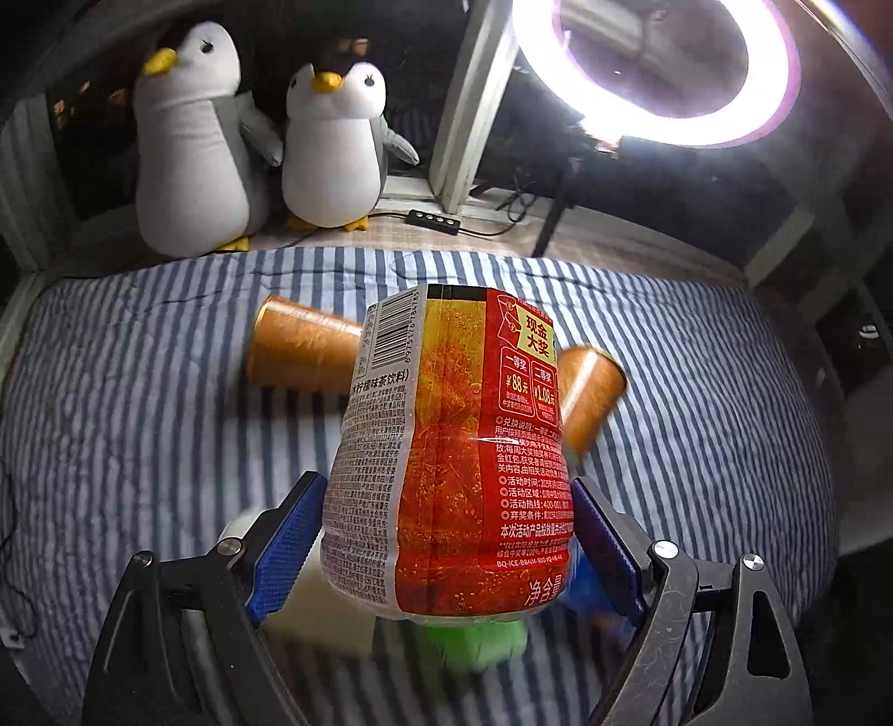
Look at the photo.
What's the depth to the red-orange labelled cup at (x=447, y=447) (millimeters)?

Around 86 millimeters

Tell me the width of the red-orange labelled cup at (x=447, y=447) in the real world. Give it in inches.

Around 2.7 inches

